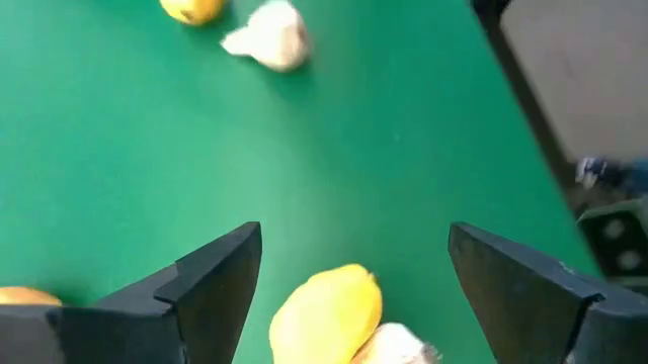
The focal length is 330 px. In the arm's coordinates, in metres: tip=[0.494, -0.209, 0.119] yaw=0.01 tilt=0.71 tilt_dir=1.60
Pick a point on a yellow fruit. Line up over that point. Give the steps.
Yellow fruit: at (324, 313)
Where the gripper would land: (348, 268)
Gap right in the image ≈ -0.013 m
Gap up in the image ≈ -0.023 m
Image right, in the arm's axes = (cos(yaw), sin(yaw)) = (cos(0.01), sin(0.01)) = (1.000, 0.010)
Image up, in the arm's axes = (-sin(yaw), cos(yaw)) = (-0.010, 1.000)
Move = gap right × image right + gap up × image up = -0.013 × (1.000, 0.010) + (-0.023) × (-0.010, 1.000) = (-0.013, -0.023) m
New position = tip + move = (0.494, -0.209) + (-0.013, -0.023) = (0.481, -0.232) m
Distance to move = √((-0.013)² + (-0.023)²) = 0.026 m
Lined up already (within 0.02 m)? 0.026 ≥ 0.02, so no
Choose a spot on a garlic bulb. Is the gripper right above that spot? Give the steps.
Garlic bulb: at (397, 347)
Where the gripper would land: (348, 268)
Gap right in the image ≈ 0.024 m
Gap up in the image ≈ -0.038 m
Image right, in the arm's axes = (cos(yaw), sin(yaw)) = (cos(0.01), sin(0.01)) = (1.000, 0.010)
Image up, in the arm's axes = (-sin(yaw), cos(yaw)) = (-0.010, 1.000)
Move = gap right × image right + gap up × image up = 0.024 × (1.000, 0.010) + (-0.038) × (-0.010, 1.000) = (0.024, -0.038) m
New position = tip + move = (0.494, -0.209) + (0.024, -0.038) = (0.518, -0.247) m
Distance to move = √(0.024² + (-0.038)²) = 0.045 m
Lined up (within 0.02 m)? 0.045 ≥ 0.02, so no
